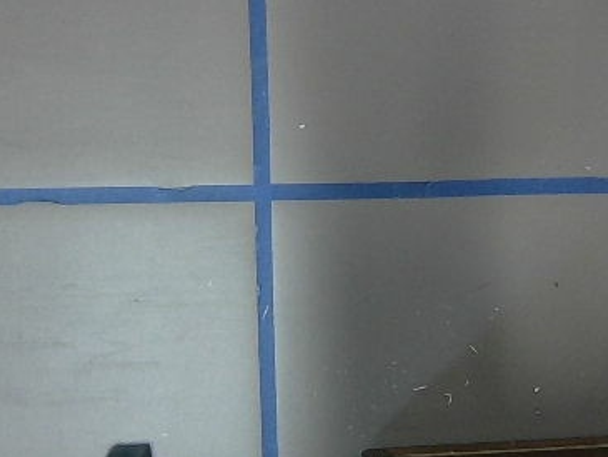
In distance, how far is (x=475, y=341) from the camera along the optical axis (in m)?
0.47

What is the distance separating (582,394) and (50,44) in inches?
15.03

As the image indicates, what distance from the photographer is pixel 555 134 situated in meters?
0.46

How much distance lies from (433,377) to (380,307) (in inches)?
2.22

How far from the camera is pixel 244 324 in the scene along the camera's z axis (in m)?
0.48

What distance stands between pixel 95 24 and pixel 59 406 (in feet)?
0.76

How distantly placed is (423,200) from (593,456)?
0.18m

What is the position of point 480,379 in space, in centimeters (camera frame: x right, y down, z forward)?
(11.0, 9.4, 47.9)

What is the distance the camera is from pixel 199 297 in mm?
475

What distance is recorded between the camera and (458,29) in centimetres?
44.8

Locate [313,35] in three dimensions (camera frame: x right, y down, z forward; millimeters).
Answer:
(6, -110, 450)

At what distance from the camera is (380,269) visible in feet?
1.54

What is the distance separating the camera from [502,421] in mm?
483

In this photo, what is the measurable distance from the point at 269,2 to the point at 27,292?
22.5 cm

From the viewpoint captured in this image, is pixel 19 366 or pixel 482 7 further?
pixel 19 366

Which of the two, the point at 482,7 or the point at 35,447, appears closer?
the point at 482,7

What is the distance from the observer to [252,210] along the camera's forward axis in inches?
18.37

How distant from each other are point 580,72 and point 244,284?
0.23 m

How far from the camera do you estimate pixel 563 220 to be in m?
0.46

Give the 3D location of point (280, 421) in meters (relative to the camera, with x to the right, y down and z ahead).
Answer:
(-0.015, 0.121, 0.486)
